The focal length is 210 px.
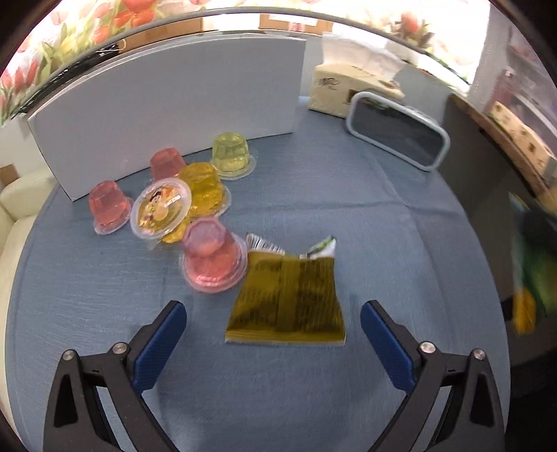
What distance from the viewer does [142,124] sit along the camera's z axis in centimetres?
15.1

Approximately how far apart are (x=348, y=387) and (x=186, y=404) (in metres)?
0.097

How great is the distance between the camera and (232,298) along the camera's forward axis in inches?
5.05

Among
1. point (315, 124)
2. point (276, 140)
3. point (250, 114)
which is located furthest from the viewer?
point (315, 124)

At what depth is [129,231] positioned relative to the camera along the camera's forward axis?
0.488 feet

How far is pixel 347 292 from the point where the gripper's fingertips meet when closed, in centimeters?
4.9

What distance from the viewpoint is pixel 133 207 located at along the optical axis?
126 mm

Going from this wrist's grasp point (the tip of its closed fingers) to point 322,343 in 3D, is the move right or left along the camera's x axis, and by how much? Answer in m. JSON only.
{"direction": "right", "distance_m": 0.028}

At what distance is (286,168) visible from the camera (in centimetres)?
20.0

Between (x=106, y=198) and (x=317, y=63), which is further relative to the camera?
(x=317, y=63)

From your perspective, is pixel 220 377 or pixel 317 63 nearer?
pixel 220 377

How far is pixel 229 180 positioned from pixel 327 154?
0.371 feet

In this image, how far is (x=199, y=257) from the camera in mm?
118

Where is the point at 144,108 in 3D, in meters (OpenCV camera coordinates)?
(-0.118, -0.119, 0.139)

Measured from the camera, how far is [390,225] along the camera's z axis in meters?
0.170

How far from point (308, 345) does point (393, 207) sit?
0.491 feet

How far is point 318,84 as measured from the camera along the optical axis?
9.70 inches

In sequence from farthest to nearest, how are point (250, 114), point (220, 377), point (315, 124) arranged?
point (315, 124)
point (250, 114)
point (220, 377)

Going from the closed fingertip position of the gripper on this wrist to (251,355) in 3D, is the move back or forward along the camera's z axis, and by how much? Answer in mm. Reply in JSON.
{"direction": "back", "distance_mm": 20}

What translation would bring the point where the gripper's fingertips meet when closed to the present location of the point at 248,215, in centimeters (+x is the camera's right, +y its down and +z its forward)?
(-2.1, -5.4, 3.5)

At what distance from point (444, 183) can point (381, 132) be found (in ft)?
0.389

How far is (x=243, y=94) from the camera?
0.174 m

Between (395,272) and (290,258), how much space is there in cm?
9.1

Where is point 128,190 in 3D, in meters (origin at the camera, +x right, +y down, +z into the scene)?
(-0.147, -0.050, 0.174)

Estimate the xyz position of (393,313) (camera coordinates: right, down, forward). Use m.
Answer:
(0.083, 0.051, 0.128)

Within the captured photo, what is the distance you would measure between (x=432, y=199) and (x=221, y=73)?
0.860 feet
